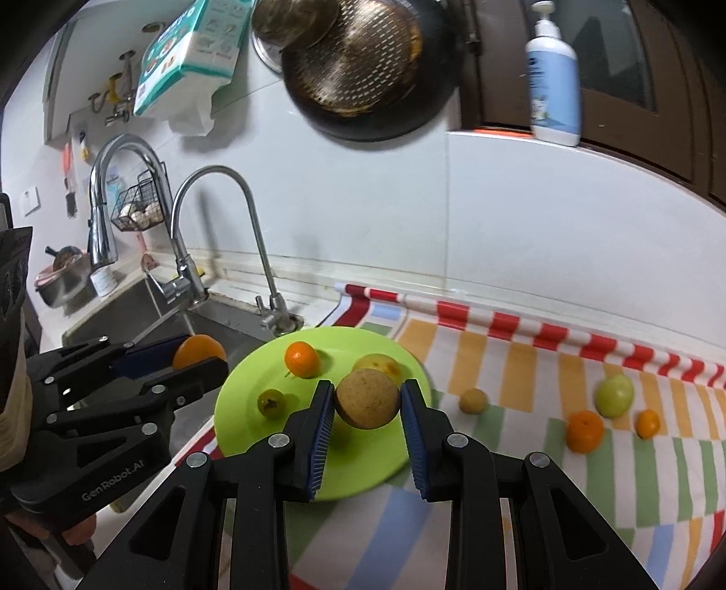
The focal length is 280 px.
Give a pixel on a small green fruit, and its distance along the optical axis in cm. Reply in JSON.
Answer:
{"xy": [270, 402], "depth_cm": 24.5}

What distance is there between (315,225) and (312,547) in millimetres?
402

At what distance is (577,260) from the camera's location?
255 millimetres

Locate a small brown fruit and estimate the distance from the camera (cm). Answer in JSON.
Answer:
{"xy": [473, 400], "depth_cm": 24.3}

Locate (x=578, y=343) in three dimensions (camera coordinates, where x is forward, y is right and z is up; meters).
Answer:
(0.277, 0.265, -0.040)

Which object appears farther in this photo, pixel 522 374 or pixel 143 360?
pixel 522 374

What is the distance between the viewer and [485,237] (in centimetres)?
30.0

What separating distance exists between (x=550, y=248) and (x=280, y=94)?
0.41m

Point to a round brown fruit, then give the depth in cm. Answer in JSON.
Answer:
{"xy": [367, 399], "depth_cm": 10.6}

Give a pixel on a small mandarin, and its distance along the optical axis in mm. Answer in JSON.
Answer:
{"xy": [302, 358], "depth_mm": 288}

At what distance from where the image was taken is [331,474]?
0.20 metres

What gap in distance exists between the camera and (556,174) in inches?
8.63

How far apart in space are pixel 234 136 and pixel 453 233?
1.287 feet

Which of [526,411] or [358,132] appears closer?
[526,411]

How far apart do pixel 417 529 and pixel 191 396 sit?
0.18 m

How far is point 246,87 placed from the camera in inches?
11.98

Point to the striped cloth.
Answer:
[603, 484]

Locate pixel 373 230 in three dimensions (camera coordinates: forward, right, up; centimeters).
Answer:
(36.7, 0.8, 11.0)

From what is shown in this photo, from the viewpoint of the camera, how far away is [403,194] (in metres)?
0.32

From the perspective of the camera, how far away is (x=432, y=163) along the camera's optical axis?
28.0 cm

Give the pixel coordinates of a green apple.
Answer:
(615, 395)

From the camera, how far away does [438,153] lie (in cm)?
27.0

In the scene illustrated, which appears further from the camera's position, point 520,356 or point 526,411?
point 520,356
